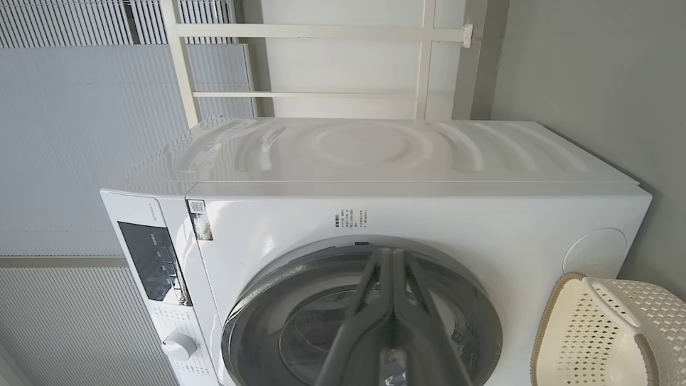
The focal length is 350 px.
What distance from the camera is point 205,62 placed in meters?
1.258

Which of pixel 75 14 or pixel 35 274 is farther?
pixel 35 274

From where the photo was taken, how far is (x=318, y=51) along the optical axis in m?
1.221

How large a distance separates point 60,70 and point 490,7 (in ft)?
4.843

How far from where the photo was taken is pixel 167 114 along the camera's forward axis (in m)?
1.354

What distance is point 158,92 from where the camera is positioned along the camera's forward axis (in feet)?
4.362

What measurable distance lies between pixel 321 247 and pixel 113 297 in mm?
1699

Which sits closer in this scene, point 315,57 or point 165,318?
point 165,318

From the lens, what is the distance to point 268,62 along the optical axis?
1245 mm

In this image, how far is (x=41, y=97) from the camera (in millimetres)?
1350

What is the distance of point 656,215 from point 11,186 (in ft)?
6.762

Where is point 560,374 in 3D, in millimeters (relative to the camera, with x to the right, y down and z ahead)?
(332, 279, 491)

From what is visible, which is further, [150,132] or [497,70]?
[150,132]

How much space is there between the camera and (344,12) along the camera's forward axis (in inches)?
45.46

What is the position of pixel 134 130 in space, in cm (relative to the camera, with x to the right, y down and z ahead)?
(-77.8, -23.4, 139.1)

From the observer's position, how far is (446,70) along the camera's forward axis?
1.245m

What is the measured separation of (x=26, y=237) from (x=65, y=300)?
365 millimetres

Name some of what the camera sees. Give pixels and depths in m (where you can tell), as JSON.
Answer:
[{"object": "door", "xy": [475, 303]}, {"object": "white railing", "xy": [326, 33], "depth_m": 1.162}]
